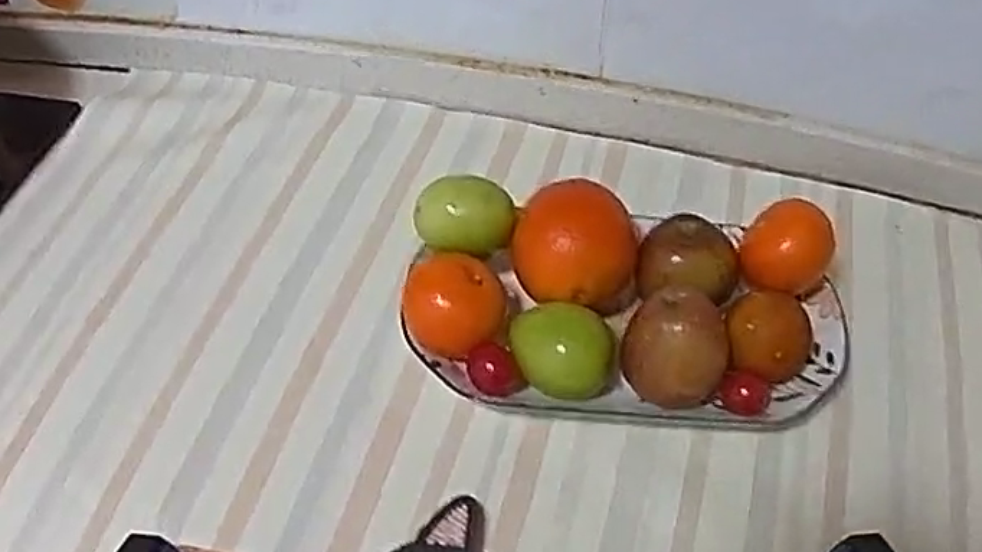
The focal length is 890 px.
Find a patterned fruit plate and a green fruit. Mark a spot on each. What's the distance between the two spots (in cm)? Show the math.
Patterned fruit plate: pixel (794, 401), depth ≈ 50.3 cm
Green fruit: pixel (562, 342), depth ≈ 48.8 cm
Difference across the image ≈ 14.5 cm
Depth difference = 50.3 - 48.8 = 1.5 cm
Distance = sqrt(difference across the image^2 + depth difference^2) = sqrt(14.5^2 + 1.5^2) = 14.6 cm
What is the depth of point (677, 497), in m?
0.485
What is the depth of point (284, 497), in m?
0.481
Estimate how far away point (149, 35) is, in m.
0.718
